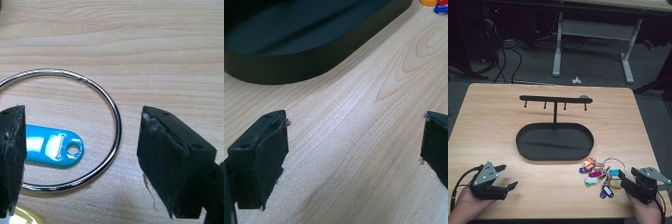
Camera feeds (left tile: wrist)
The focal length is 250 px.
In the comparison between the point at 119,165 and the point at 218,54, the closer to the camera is the point at 119,165.
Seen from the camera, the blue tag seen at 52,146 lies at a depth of 13cm.
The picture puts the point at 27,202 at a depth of 11cm.
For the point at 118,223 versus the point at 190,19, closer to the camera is the point at 118,223.
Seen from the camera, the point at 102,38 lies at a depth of 20cm.
